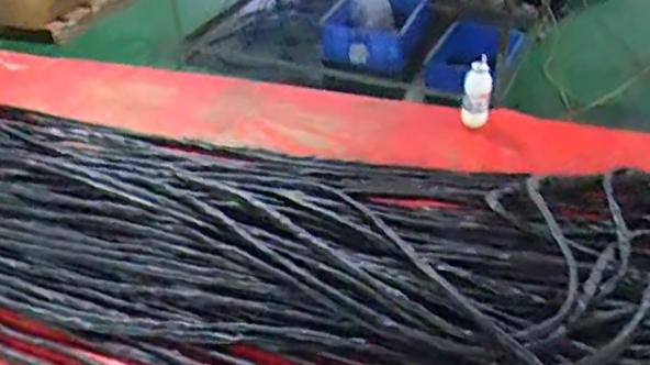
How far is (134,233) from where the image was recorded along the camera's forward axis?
1.162m

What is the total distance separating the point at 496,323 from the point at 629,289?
0.231 meters

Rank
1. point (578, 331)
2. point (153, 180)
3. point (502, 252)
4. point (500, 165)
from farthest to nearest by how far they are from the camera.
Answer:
point (500, 165) → point (153, 180) → point (502, 252) → point (578, 331)

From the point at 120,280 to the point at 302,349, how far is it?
0.330m

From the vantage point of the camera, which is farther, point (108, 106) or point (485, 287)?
point (108, 106)

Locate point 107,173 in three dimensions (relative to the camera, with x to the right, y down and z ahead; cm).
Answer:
(-40.9, -1.8, 127.4)

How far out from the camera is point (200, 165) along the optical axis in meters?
1.338

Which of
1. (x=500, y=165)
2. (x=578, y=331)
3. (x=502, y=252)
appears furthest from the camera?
(x=500, y=165)

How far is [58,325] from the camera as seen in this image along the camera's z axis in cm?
106.1

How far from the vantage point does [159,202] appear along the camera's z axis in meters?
1.197

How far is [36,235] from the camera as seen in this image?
1182 millimetres

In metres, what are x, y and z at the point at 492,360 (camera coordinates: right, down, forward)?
(0.227, 0.240, 0.921)

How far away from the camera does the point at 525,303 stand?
0.990 meters

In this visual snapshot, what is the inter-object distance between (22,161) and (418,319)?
0.865 metres

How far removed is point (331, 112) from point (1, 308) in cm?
78.6

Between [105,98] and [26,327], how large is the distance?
80.8 centimetres

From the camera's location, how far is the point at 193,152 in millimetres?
1405

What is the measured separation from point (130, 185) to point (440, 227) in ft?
1.842

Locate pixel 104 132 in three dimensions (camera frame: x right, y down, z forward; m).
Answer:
(-0.485, -0.110, 1.497)

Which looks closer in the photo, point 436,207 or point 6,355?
point 6,355

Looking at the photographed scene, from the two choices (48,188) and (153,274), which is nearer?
(153,274)

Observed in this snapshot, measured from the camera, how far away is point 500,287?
1026 millimetres

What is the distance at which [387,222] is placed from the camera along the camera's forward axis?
117.3cm
